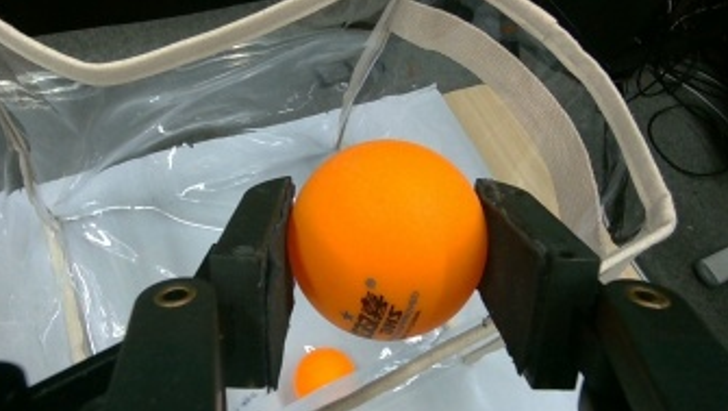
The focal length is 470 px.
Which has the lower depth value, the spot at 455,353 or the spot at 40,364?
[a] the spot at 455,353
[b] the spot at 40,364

a

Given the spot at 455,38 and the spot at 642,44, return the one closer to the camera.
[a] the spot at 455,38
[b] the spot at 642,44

a

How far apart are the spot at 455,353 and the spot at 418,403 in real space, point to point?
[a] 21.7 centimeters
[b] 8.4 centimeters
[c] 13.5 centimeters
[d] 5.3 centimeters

a

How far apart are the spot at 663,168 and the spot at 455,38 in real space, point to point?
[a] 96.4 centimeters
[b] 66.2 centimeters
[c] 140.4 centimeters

c

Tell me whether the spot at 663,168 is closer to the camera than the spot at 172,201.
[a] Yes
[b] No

b

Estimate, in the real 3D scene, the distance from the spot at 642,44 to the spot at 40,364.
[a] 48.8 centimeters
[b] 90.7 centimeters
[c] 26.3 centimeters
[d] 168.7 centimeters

d

